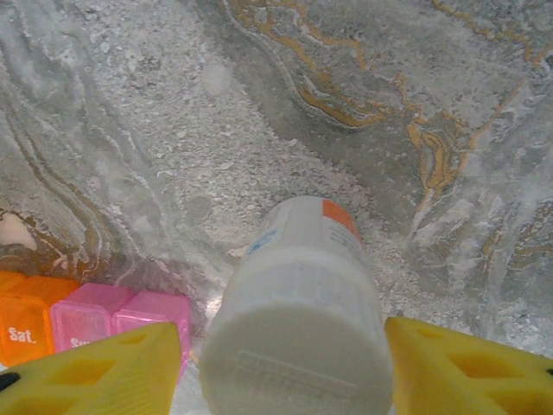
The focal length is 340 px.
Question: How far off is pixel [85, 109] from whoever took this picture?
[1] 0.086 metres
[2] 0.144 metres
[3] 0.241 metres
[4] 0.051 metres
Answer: [2] 0.144 metres

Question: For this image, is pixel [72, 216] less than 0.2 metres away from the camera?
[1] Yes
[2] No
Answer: [1] Yes

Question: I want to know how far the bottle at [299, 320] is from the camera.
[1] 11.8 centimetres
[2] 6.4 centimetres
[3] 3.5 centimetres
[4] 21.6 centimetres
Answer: [2] 6.4 centimetres

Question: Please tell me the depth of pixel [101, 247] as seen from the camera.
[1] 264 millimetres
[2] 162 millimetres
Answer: [2] 162 millimetres

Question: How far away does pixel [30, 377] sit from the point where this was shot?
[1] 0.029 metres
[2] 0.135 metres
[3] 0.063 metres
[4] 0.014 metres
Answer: [3] 0.063 metres

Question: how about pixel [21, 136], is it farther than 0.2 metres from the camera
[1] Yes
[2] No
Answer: [2] No

